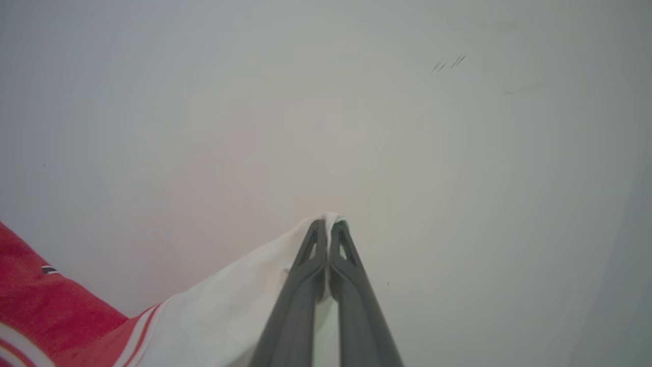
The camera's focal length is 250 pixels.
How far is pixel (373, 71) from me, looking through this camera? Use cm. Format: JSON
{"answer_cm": 29.8}

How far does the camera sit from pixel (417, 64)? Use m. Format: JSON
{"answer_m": 0.293}

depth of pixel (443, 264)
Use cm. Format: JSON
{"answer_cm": 32.2}

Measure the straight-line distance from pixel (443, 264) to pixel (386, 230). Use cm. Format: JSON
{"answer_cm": 8.4}

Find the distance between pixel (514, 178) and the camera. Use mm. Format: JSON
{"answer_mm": 309}

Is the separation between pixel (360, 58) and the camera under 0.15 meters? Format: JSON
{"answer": false}

